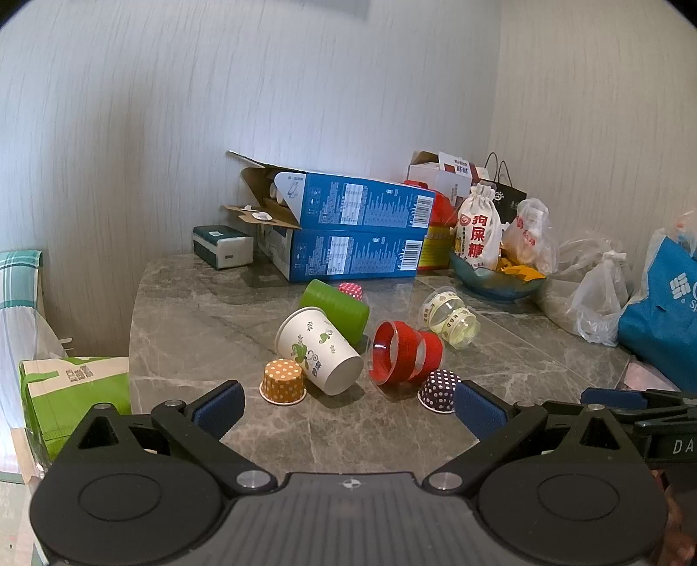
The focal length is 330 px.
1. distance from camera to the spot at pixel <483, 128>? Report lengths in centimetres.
Approximately 100.4 centimetres.
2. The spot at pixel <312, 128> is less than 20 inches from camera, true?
no
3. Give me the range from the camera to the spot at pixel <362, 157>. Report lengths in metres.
0.837 metres.
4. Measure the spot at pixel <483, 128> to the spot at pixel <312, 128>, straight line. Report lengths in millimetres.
~695 millimetres
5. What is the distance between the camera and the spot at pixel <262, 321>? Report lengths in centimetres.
Maybe 45.7 centimetres.
